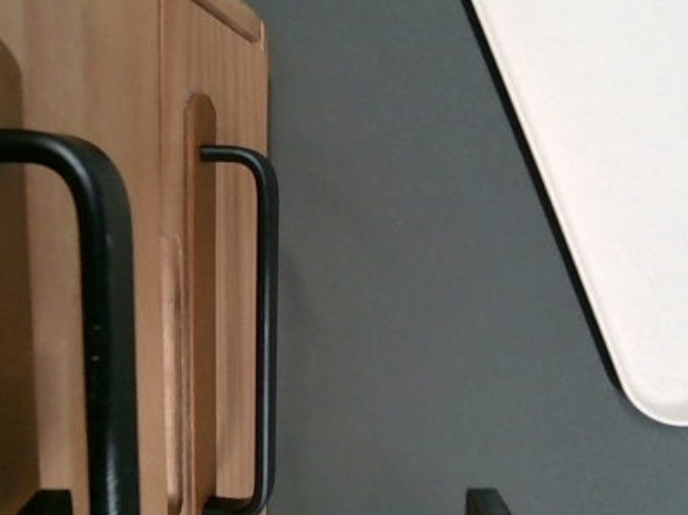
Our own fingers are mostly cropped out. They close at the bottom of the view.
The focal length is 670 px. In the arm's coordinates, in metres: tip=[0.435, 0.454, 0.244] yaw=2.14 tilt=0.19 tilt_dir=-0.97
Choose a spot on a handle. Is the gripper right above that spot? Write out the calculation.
Handle: at (223, 510)
Going straight down, the gripper lands at: (370, 301)
Error right in the picture ≈ -0.055 m
Error up in the picture ≈ -0.074 m
Picture right, in the arm's axes = (cos(yaw), sin(yaw)) = (cos(2.14), sin(2.14)) = (-0.539, 0.842)
Picture up, in the arm's axes = (-sin(yaw), cos(yaw)) = (-0.842, -0.539)
Move = error right × picture right + error up × picture up = -0.055 × (-0.539, 0.842) + (-0.074) × (-0.842, -0.539) = (0.092, -0.006) m
Goal = tip + move = (0.435, 0.454) + (0.092, -0.006) = (0.527, 0.448) m
Length of the move = √(0.092² + (-0.006)²) = 0.092 m
Lined up (within 0.02 m)? 0.092 ≥ 0.02, so no
